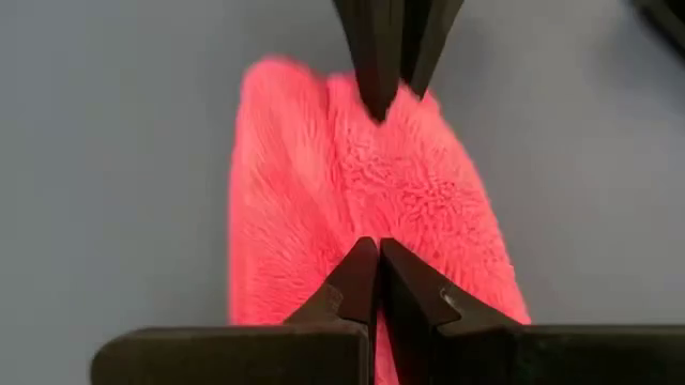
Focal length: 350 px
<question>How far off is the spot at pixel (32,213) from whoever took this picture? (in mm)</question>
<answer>129mm.</answer>
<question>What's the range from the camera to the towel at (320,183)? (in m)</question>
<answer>0.127m.</answer>
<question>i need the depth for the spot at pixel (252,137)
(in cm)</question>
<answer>12.9cm.</answer>
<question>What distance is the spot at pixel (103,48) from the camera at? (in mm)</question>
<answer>156mm.</answer>
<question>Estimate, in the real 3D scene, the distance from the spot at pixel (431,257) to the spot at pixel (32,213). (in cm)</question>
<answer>14.9cm.</answer>
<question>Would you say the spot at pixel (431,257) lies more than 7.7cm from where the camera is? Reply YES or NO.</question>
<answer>YES.</answer>
